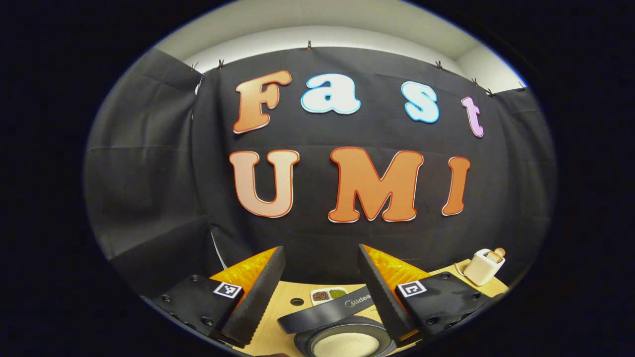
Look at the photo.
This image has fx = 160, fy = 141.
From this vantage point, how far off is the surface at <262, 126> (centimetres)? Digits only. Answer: 58.7
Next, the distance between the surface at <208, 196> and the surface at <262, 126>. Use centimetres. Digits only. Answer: 48.3
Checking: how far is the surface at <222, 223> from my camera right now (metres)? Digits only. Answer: 0.703
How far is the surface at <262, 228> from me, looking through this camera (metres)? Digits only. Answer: 0.654
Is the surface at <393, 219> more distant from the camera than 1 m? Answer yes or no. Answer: No.
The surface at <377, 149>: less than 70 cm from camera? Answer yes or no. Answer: Yes.
